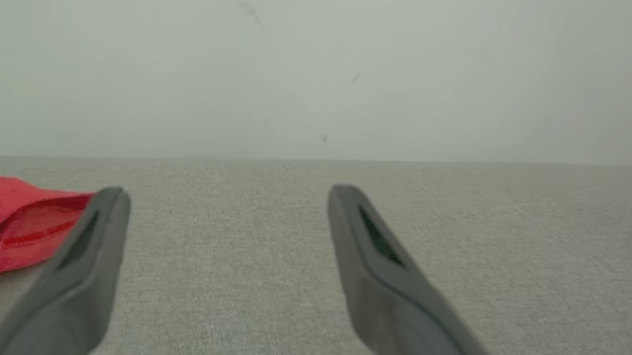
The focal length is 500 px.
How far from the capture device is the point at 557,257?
366 mm

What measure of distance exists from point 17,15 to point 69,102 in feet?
0.40

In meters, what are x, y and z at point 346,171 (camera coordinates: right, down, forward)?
(0.024, -0.005, 0.444)

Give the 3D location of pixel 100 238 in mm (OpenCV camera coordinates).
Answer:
(-38, 11, 84)

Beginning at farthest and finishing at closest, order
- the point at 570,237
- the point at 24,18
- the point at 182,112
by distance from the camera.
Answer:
the point at 182,112
the point at 24,18
the point at 570,237

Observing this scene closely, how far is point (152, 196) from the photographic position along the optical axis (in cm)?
34.4

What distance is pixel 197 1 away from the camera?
586 mm

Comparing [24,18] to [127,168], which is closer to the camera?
[127,168]

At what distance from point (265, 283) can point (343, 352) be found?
5.7 centimetres

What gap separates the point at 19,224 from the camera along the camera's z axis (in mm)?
233

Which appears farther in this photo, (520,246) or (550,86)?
(550,86)

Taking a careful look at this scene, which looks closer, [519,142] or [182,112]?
[182,112]

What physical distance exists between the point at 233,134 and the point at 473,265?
428 mm

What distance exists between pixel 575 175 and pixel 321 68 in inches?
12.62

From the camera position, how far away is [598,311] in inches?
12.67

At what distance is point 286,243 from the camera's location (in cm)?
31.7

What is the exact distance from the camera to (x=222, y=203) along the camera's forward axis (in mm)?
352

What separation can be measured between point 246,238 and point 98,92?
39.4 centimetres

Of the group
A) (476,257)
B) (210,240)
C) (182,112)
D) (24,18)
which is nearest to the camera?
(210,240)

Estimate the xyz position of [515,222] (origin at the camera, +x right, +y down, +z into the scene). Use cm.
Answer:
(14.3, 3.3, 40.2)

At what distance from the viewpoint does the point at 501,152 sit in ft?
2.83

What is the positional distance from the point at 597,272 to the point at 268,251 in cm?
21.4

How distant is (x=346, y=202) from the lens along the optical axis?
103mm
